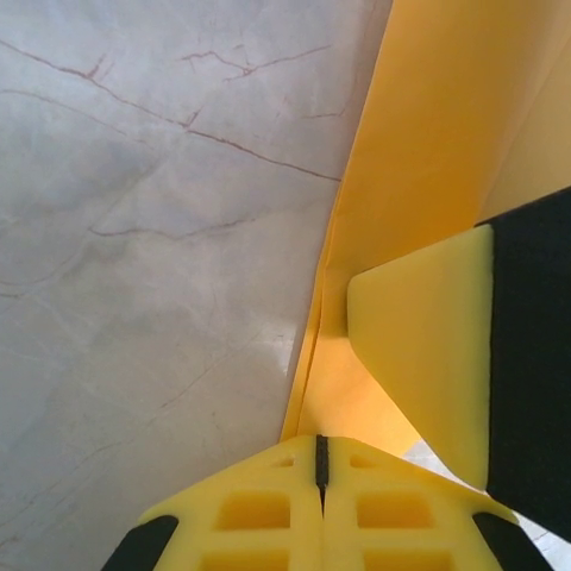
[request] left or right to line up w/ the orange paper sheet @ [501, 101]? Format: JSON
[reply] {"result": "right"}
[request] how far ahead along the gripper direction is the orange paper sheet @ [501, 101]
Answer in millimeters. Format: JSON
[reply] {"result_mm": 45}
